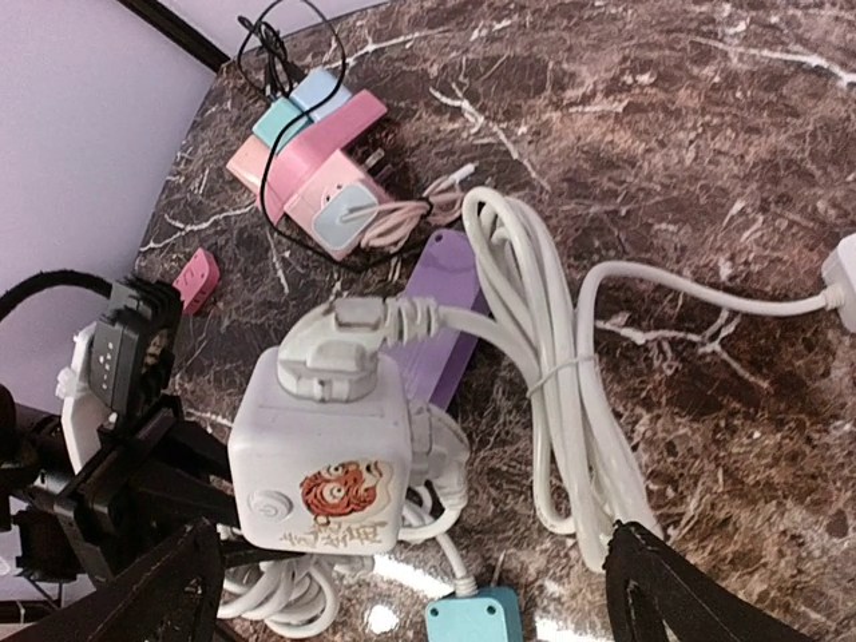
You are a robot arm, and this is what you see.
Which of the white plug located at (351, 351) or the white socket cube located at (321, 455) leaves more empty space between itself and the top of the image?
the white socket cube
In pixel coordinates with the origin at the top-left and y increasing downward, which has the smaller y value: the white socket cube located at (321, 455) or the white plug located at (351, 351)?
the white plug
